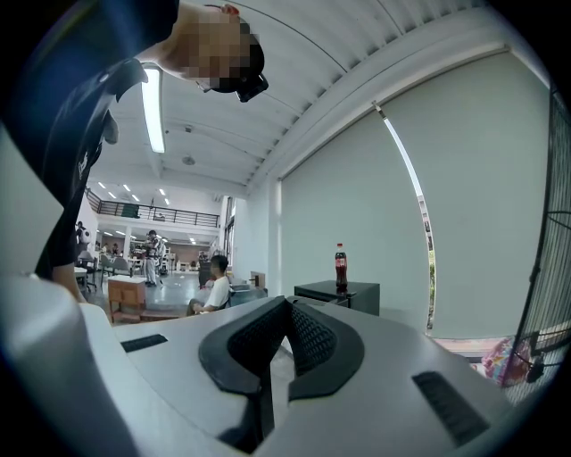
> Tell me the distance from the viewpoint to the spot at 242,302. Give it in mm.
The distance between the lens and the spot at 242,302 is 1542 millimetres.
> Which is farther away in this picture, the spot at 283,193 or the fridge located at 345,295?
As for the spot at 283,193 and the fridge located at 345,295, the farther away is the spot at 283,193.
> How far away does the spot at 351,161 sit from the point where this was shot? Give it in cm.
The spot at 351,161 has a depth from the camera of 113.7 centimetres.
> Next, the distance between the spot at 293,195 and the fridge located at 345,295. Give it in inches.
From the spot at 293,195 to the fridge located at 345,295 it is 62.1 inches.
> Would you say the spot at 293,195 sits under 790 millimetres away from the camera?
no
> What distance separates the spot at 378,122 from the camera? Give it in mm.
The spot at 378,122 has a depth from the camera of 891 millimetres.
